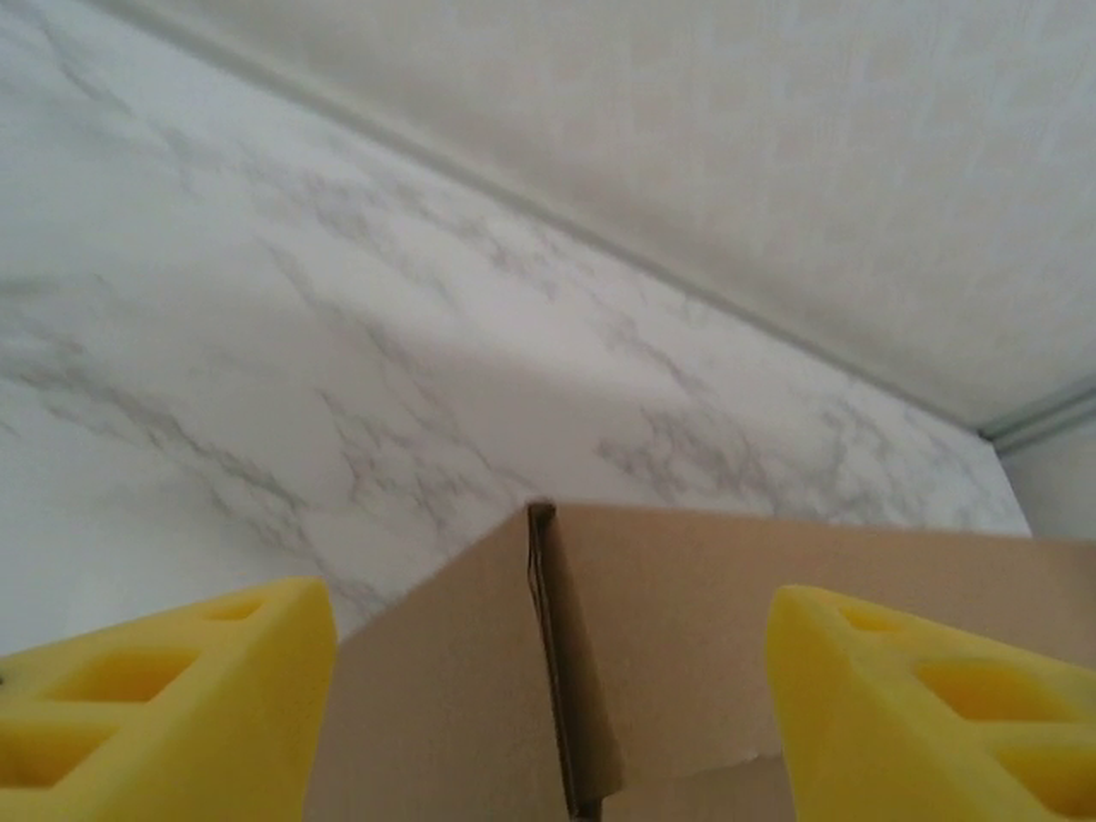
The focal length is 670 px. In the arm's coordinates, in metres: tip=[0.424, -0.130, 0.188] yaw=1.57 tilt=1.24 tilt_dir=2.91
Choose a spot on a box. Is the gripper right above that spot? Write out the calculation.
Box: at (572, 675)
Going straight down, the gripper lands at: (249, 775)
Gap right in the image: about 0.014 m
Gap up in the image: about -0.002 m
Image right, in the arm's axes = (cos(yaw), sin(yaw)) = (cos(1.57), sin(1.57)) = (0.001, 1.000)
Image up, in the arm's axes = (-sin(yaw), cos(yaw)) = (-1.000, 0.001)
Move = gap right * image right + gap up * image up = 0.014 * (0.001, 1.000) + (-0.002) * (-1.000, 0.001) = (0.002, 0.014) m
Goal = tip + move = (0.424, -0.130) + (0.002, 0.014) = (0.426, -0.116) m
Length of the move = sqrt(0.002^2 + 0.014^2) = 0.014 m
Lined up (within 0.02 m)? 0.014 < 0.02, so yes
